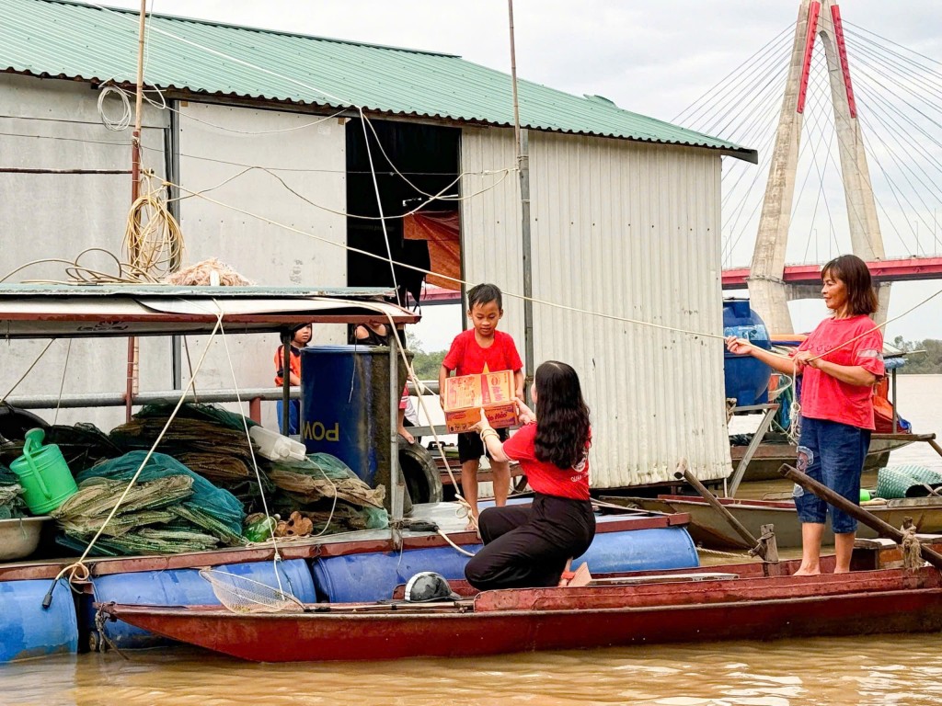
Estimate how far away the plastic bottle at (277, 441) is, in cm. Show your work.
Endpoints: (249, 436), (306, 456)
Real span ~ 38.3 cm
Span in the image = sqrt((306 - 249)**2 + (456 - 436)**2) = 60 px
Focal length ~ 1170 px
Distance from the camera = focal length * real span / span in the image = 1170 * 38.3 / 60 = 746.9 cm
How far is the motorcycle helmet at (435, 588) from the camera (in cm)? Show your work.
Endpoints: (403, 599), (459, 595)
Real span ~ 31.0 cm
Span in the image = sqrt((459 - 403)**2 + (599 - 595)**2) = 56 px
Distance from the camera = focal length * real span / span in the image = 1170 * 31.0 / 56 = 647.7 cm
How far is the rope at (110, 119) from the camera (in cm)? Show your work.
Endpoints: (114, 85), (114, 131)
Real span ~ 37.3 cm
Span in the image = 131 - 85 = 46 px
Distance from the camera = focal length * real span / span in the image = 1170 * 37.3 / 46 = 948.7 cm
